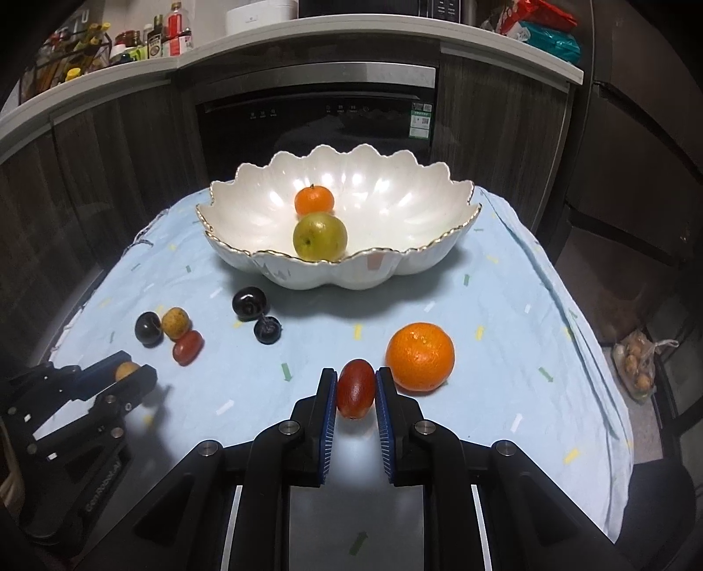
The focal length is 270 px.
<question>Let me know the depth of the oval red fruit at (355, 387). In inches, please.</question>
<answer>About 4.4in from the camera.</answer>
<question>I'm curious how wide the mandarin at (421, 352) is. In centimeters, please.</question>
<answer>I'd say 4.2cm.</answer>
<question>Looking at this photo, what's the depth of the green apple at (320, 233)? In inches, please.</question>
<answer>The depth is 8.5in.</answer>
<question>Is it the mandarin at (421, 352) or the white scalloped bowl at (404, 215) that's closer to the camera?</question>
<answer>The mandarin is closest.</answer>
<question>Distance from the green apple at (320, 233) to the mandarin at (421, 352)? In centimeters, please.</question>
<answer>Roughly 12.6cm.</answer>
